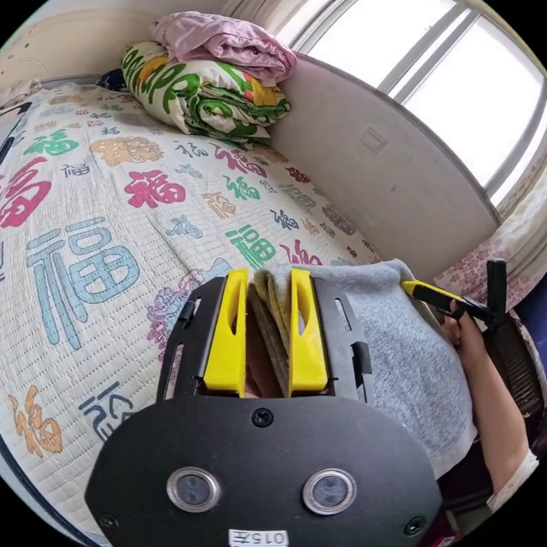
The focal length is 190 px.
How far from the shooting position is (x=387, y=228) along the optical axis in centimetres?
70.6

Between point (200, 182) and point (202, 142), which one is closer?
point (200, 182)

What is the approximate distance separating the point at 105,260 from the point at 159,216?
117 millimetres

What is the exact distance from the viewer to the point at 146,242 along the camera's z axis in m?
0.228

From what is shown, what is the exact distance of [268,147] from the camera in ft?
2.687

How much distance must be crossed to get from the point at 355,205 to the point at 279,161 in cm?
38.7

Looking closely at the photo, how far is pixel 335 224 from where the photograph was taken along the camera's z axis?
0.674 m

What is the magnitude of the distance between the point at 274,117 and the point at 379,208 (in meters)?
0.613

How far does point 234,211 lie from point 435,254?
0.769 meters

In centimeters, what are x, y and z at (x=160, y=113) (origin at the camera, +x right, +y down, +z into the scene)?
(-36.5, -52.1, 42.7)

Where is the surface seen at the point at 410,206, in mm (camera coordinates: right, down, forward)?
(538, -257, 620)

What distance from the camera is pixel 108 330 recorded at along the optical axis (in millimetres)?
146

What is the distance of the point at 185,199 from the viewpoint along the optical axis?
322 mm

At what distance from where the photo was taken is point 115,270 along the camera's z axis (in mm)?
182

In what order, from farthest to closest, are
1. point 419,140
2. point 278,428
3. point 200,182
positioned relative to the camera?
point 419,140
point 200,182
point 278,428

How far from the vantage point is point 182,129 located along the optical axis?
49.0cm

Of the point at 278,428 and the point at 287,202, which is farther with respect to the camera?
the point at 287,202

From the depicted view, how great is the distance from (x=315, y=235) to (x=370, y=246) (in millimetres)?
349

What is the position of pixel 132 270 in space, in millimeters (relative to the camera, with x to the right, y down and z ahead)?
(-170, -2, 195)

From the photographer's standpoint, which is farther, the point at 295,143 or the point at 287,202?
the point at 295,143

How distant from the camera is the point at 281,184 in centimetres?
63.3

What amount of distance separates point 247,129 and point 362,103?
0.491m

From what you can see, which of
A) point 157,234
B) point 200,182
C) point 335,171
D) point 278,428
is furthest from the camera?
point 335,171
